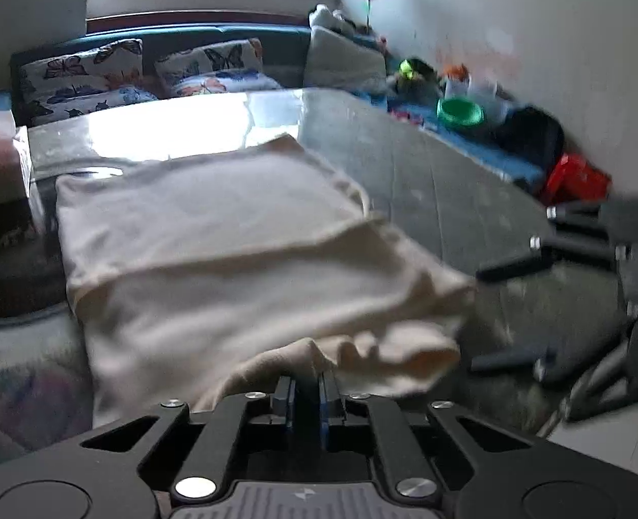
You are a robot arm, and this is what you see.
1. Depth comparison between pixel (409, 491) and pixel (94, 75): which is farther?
Pixel (94, 75)
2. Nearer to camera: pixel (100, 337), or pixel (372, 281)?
Pixel (100, 337)
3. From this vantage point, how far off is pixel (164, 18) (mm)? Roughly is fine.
1822 mm
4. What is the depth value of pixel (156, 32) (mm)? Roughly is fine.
1548 mm
